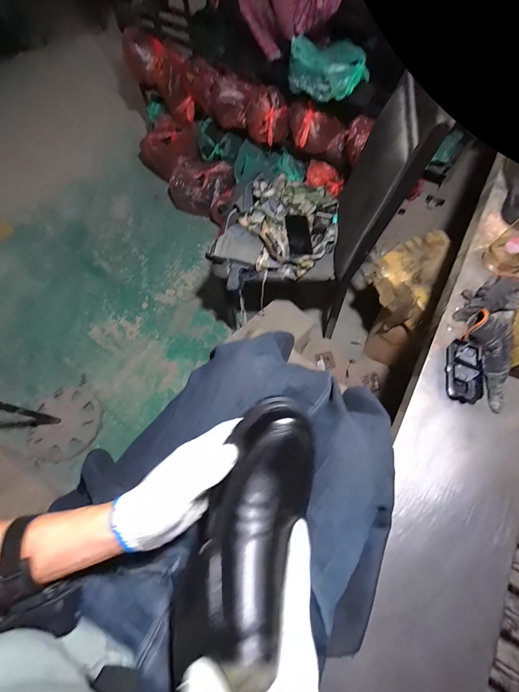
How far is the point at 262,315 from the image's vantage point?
3.781 feet

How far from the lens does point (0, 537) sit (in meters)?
0.274

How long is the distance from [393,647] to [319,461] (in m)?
0.283

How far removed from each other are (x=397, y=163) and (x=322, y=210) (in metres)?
0.390

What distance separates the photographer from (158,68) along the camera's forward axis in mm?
1318

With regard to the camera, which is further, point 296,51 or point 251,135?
point 251,135

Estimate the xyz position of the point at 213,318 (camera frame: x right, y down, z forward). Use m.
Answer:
(-0.216, -0.127, 1.338)

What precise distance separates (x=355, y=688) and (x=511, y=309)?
0.680 m

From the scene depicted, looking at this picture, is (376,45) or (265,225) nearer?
(265,225)

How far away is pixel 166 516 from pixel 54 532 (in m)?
0.109

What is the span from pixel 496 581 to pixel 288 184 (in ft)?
3.596

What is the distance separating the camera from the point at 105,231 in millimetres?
1478

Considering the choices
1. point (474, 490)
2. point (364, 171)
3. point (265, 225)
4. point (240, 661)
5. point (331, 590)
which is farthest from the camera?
point (265, 225)

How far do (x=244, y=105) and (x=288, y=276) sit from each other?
0.975 metres

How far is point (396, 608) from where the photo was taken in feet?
1.350

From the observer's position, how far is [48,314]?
140.4 centimetres

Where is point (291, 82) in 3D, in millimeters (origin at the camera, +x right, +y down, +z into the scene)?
(113, -946, 1030)

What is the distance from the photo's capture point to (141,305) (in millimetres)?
1380

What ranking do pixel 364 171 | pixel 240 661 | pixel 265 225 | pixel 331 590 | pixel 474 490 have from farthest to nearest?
pixel 265 225 → pixel 364 171 → pixel 474 490 → pixel 331 590 → pixel 240 661

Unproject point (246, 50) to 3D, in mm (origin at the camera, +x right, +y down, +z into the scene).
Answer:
(-65, -1442, 1402)

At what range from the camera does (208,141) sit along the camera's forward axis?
1.490m

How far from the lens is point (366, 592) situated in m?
0.396

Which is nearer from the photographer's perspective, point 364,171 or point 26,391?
point 364,171
